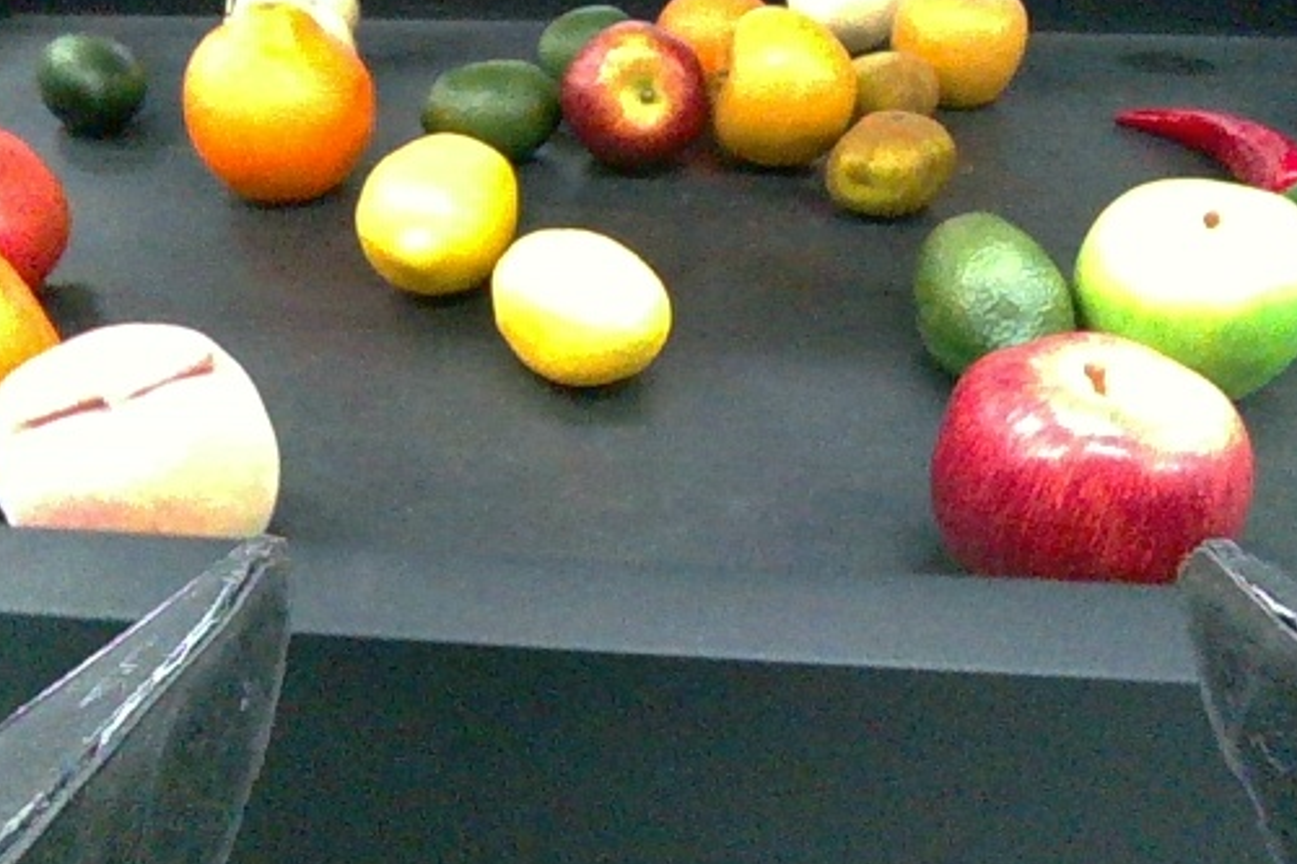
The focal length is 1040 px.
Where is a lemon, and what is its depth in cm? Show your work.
Position in the image: (584, 302)
Endpoints: (494, 308), (673, 308)
Size in pixels = 673 - 494 = 179 px
Actual size ≈ 7.0 cm
Distance = focal length * actual size / size in pixels = 1040 * 7.0 / 179 = 40.7 cm
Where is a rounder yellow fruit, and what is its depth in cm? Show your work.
Position in the image: (439, 211)
Endpoints: (356, 215), (517, 215)
Size in pixels = 517 - 356 = 161 px
Actual size ≈ 7.1 cm
Distance = focal length * actual size / size in pixels = 1040 * 7.1 / 161 = 45.9 cm
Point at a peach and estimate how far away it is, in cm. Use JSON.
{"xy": [133, 434], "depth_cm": 27.3}
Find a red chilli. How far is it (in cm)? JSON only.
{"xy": [1215, 146], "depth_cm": 59.5}
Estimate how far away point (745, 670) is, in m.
0.182
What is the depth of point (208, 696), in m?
0.083
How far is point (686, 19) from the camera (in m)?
0.616
